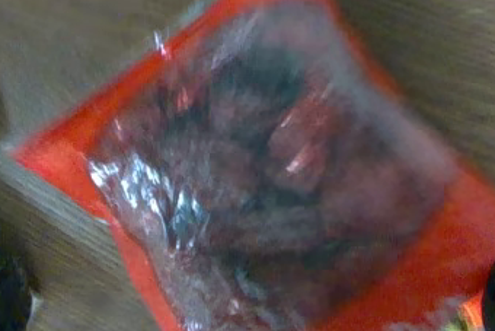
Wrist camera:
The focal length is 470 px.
> How far are the pincers' tips from the red bag near (313, 231)? Use m. Round it.
From the end effector fingertips to the red bag near (313, 231) it is 0.02 m.
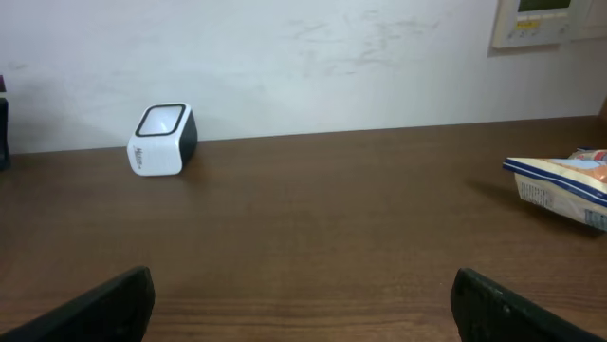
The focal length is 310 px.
> How far are the pincers' tips from the cream snack bag near (561, 184)? Use m. Round it.
From the end effector fingertips to the cream snack bag near (561, 184) it is 0.36 m.
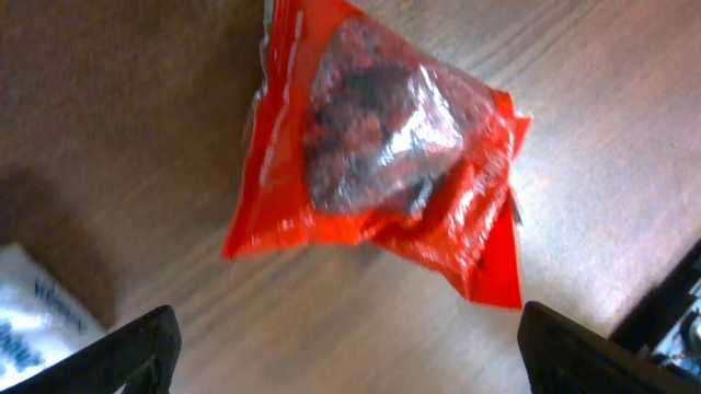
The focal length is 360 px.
> How far are the pincers' tips from the red snack packet near (344, 135)? Use m. Round it.
From the end effector fingertips to the red snack packet near (344, 135) it is 0.06 m.
